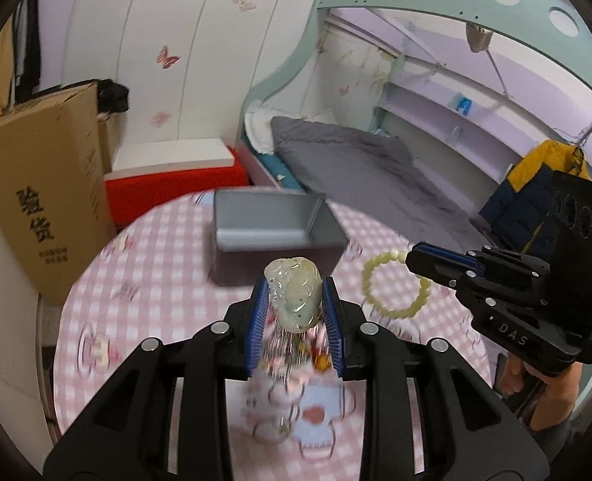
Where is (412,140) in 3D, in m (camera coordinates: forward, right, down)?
(1.578, 0.916, -0.771)

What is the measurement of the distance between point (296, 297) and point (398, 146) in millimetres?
1768

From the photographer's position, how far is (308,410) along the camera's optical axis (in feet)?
0.565

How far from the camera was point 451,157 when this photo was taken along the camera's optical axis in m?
1.314

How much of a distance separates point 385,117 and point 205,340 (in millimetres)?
2145

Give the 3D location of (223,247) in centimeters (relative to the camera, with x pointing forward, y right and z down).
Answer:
(20.3, -6.4, 0.7)

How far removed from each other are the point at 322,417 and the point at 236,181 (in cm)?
115.9

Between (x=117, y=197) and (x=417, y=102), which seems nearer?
(x=117, y=197)

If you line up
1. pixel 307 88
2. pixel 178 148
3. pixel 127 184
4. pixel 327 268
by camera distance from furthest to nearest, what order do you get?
1. pixel 307 88
2. pixel 178 148
3. pixel 127 184
4. pixel 327 268

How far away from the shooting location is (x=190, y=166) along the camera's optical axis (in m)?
1.026

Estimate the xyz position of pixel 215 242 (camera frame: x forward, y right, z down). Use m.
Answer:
(0.205, -0.072, 0.003)

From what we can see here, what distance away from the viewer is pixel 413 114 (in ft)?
4.761

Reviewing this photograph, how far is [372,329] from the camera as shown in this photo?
7.6cm

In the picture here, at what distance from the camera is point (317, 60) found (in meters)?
1.181

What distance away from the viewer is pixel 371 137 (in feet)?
4.645

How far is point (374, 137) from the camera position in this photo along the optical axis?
1.435 m

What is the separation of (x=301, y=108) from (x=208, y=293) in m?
1.507

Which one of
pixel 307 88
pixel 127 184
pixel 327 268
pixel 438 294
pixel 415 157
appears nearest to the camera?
pixel 327 268

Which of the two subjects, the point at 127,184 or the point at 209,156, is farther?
the point at 209,156

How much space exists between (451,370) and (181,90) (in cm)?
140.4

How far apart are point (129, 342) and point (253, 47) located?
1408 millimetres

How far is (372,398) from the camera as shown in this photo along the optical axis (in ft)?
0.165

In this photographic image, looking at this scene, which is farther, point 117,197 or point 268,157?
point 268,157
